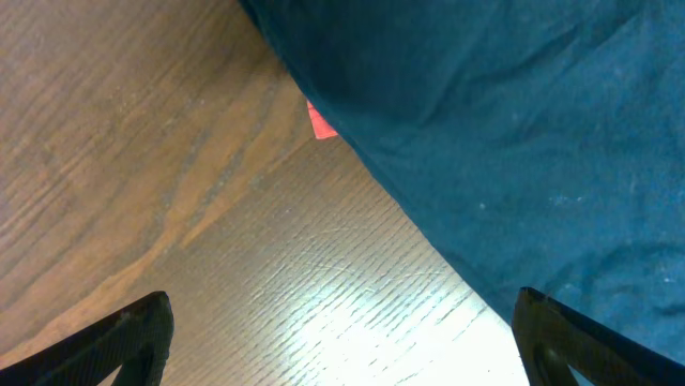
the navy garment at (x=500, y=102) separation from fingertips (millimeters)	167
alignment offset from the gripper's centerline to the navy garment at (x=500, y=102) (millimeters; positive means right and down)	(93, -35)
